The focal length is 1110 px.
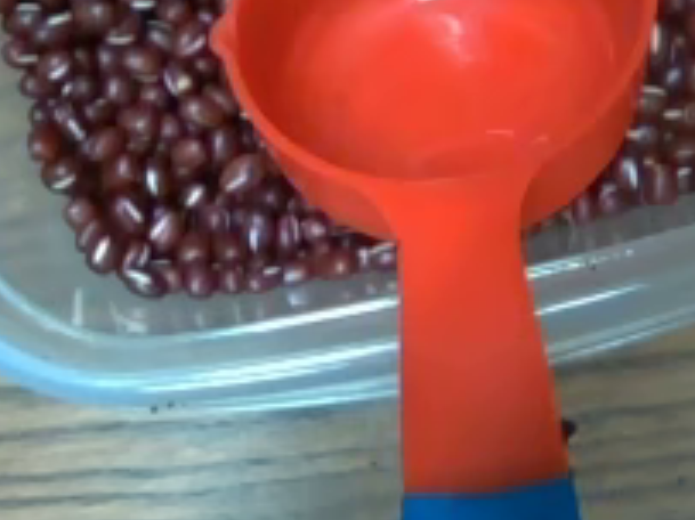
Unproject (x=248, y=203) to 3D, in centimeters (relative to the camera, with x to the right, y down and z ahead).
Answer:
(-1.8, -1.0, 19.8)

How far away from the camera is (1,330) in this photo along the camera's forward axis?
153mm

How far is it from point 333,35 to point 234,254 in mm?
42

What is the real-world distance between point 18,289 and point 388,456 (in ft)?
0.296

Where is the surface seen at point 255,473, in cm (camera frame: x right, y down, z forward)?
(-1.9, 4.4, 22.6)

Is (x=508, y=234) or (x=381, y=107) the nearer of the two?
(x=508, y=234)

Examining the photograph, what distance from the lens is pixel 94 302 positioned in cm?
18.6

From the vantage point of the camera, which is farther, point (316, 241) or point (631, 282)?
point (316, 241)

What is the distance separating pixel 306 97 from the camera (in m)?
0.183

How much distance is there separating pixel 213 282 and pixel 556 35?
7.1 centimetres

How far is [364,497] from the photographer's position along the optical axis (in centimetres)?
22.3

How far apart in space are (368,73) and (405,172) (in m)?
0.019

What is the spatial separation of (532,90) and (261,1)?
0.046 meters

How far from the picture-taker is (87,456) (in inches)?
9.03

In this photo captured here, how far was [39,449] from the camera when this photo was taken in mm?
230

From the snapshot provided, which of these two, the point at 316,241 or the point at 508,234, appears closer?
the point at 508,234

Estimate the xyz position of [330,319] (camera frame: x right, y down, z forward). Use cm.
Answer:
(-0.2, 0.8, 15.4)

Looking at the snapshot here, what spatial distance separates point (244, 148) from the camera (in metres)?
0.198

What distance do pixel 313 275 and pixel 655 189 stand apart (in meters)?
0.059

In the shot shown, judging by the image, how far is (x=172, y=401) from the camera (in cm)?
15.5

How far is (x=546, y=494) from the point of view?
0.132 m
